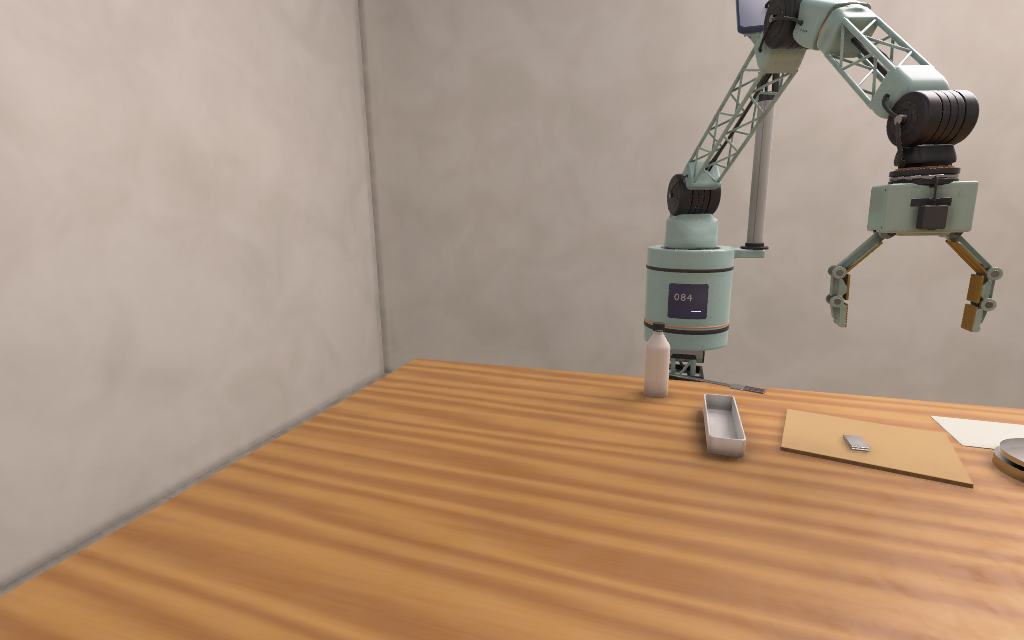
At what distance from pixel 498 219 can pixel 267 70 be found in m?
1.44

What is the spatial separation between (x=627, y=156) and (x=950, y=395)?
6.885ft

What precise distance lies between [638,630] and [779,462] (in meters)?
0.47

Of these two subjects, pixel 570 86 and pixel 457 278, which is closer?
pixel 570 86

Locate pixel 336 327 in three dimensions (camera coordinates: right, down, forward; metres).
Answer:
(-1.084, 0.046, 3.135)

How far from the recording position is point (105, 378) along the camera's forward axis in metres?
1.87

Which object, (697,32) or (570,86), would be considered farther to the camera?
(570,86)

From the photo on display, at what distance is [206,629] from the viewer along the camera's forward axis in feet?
1.74

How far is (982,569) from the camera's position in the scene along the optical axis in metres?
0.60

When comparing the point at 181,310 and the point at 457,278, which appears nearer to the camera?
the point at 181,310

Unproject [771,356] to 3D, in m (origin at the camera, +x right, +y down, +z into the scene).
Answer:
(1.460, 0.205, 2.855)

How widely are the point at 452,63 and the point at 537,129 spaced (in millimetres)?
669

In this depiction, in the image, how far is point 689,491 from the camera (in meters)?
0.77

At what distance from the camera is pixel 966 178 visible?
2.42 metres

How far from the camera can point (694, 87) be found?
8.850 feet

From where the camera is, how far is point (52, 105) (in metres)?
1.67

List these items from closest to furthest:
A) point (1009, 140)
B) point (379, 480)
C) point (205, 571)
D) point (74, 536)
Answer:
1. point (205, 571)
2. point (379, 480)
3. point (74, 536)
4. point (1009, 140)

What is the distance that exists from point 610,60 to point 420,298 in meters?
1.86

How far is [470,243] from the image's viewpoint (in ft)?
10.74

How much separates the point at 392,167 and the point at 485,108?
733mm

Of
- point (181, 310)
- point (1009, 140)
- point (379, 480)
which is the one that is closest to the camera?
point (379, 480)

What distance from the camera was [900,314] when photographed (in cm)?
262.2

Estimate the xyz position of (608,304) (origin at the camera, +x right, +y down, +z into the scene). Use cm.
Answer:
(58.5, -9.4, 307.9)
